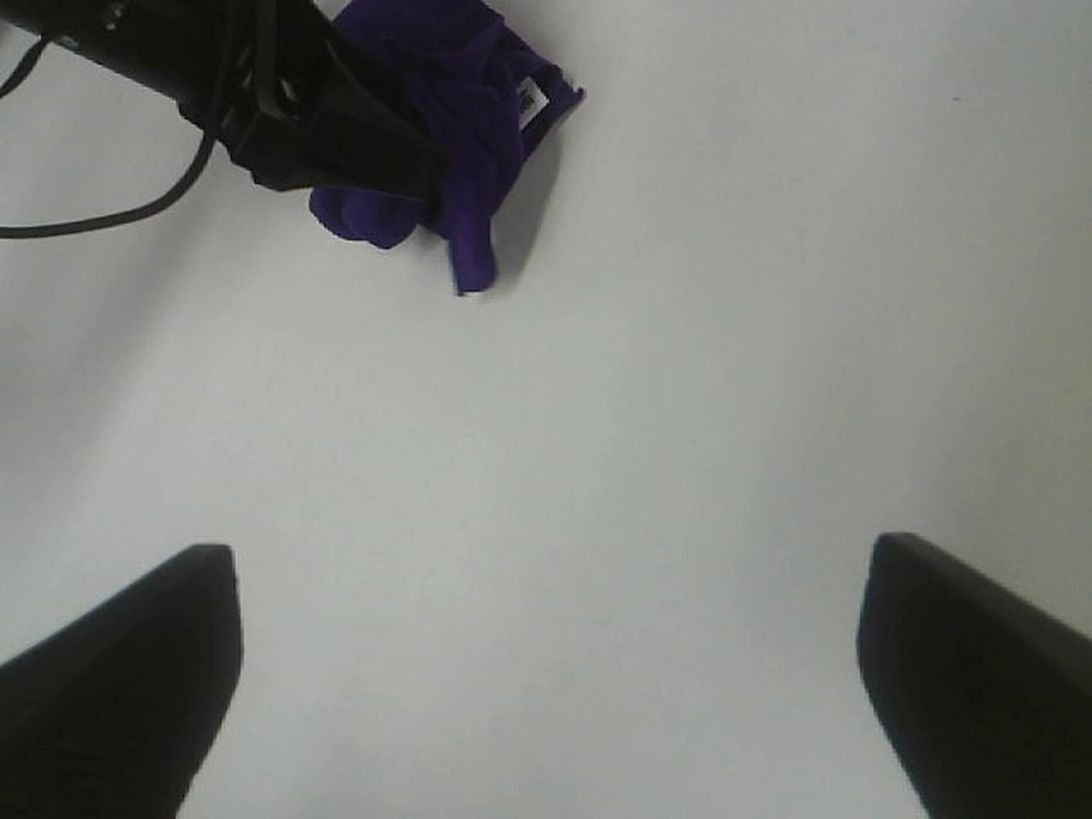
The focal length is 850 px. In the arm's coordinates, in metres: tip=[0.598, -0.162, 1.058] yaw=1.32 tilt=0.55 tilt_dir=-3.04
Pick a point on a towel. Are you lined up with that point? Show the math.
Towel: pixel (435, 118)
Spot straight below the gripper: (660, 534)
Gap right in the picture ≈ -0.104 m
Gap up in the picture ≈ 0.203 m
Picture right, in the arm's axes = (cos(yaw), sin(yaw)) = (cos(1.32), sin(1.32)) = (0.248, 0.969)
Picture up, in the arm's axes = (-sin(yaw), cos(yaw)) = (-0.969, 0.248)
Move = gap right * picture right + gap up * picture up = -0.104 * (0.248, 0.969) + 0.203 * (-0.969, 0.248) = (-0.222, -0.050) m
Goal = tip + move = (0.598, -0.162) + (-0.222, -0.050) = (0.376, -0.212) m
Distance to move = sqrt((-0.222)^2 + (-0.050)^2) = 0.228 m
Lined up (within 0.02 m)? 0.228 >= 0.02, so no
